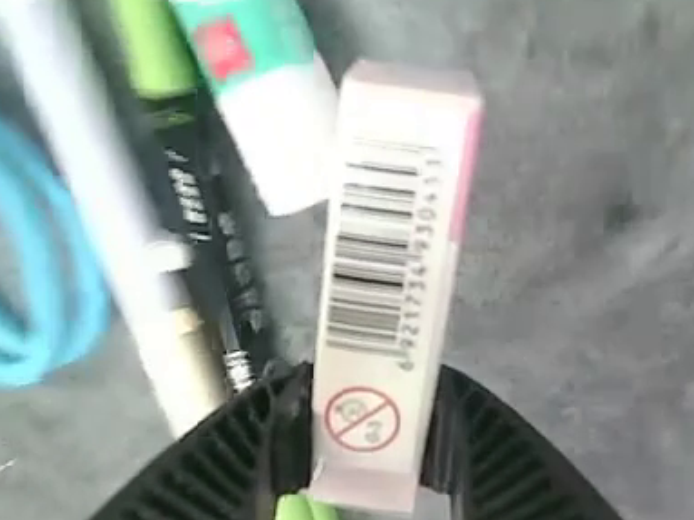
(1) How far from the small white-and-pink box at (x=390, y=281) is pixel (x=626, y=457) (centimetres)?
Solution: 10.0
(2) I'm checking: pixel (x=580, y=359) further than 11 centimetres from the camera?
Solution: yes
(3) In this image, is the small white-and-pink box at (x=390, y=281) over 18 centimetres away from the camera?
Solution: no
